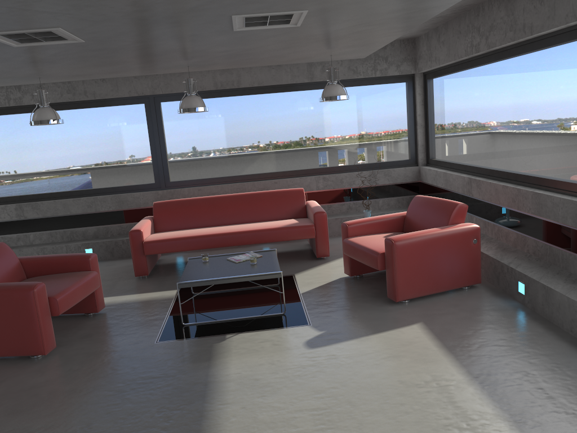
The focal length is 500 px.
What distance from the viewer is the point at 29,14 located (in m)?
3.14

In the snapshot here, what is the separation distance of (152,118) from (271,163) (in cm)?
201

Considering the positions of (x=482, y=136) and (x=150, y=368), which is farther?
(x=482, y=136)

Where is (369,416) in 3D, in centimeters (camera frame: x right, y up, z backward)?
(51, -125, -312)

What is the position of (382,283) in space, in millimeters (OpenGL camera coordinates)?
(1052, -750, -5567)

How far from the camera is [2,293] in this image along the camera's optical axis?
14.0 feet

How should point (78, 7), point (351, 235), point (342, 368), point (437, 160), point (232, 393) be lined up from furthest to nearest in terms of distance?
point (437, 160) > point (351, 235) > point (342, 368) > point (232, 393) > point (78, 7)

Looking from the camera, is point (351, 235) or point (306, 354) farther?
point (351, 235)

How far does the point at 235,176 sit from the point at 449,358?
5.14 m

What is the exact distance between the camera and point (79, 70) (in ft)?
18.9

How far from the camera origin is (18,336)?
4.31 metres

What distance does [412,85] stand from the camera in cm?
813

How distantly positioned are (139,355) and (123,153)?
453cm

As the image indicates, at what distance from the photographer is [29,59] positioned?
4.75 metres

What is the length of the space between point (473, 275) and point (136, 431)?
3552mm

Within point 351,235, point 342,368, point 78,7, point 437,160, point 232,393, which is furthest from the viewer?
point 437,160

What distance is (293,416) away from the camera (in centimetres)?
319

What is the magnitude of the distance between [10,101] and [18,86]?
10.0 inches

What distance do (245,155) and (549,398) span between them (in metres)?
5.93

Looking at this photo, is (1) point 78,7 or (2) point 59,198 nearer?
(1) point 78,7

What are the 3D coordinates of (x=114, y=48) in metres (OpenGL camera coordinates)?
(-1.58, 1.53, -4.54)

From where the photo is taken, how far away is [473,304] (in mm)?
4763

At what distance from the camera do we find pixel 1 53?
170 inches
